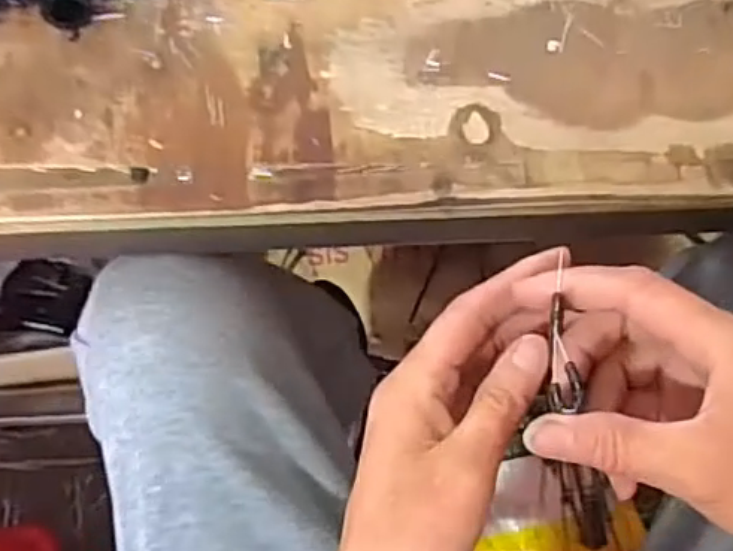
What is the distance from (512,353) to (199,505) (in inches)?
8.39

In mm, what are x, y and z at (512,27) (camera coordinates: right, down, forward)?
(80, -131, 447)

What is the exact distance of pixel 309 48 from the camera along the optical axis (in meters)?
0.457

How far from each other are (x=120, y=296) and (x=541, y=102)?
0.818ft

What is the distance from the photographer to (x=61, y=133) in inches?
18.10

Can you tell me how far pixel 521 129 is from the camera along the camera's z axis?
0.425 meters

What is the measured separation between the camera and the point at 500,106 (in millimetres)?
432

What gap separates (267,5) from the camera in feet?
1.533

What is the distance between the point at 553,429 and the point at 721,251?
0.961ft

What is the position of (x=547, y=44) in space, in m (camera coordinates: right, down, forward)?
(0.098, -0.122, 0.440)

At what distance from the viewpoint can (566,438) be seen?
10.73 inches

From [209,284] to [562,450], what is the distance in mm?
263

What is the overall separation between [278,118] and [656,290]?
232 mm

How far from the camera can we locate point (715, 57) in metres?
0.419

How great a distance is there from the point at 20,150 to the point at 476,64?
0.231 metres

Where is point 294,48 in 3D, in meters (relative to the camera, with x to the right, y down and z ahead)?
(-0.032, -0.116, 0.458)

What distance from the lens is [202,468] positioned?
0.451 m

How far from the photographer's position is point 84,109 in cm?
46.3
